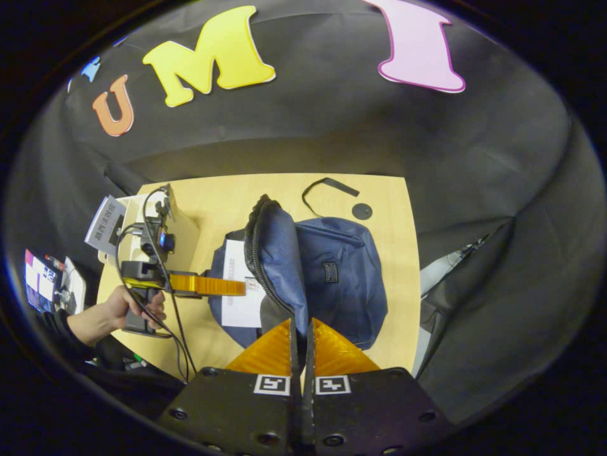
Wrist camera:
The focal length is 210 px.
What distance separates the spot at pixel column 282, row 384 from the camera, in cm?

5.8 cm.

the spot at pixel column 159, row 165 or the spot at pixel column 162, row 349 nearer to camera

The spot at pixel column 162, row 349.

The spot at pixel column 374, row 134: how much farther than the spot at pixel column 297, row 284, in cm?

26.2 cm.

